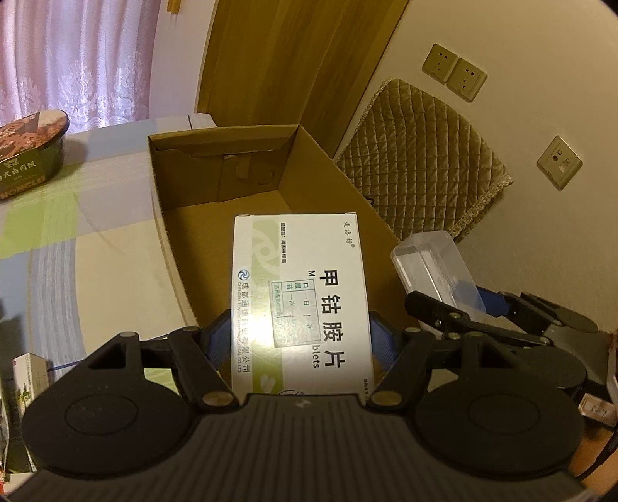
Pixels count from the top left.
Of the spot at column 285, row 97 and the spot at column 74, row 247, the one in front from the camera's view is the spot at column 74, row 247.
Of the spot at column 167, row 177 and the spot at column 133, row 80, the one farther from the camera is the spot at column 133, row 80.
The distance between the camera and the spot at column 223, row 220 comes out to 0.409 meters.
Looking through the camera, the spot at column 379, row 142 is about 0.729 meters away.
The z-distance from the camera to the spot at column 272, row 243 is 0.153 meters.
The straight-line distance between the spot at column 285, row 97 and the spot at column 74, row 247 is 0.594 meters.
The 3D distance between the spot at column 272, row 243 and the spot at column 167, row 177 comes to 0.262 meters.
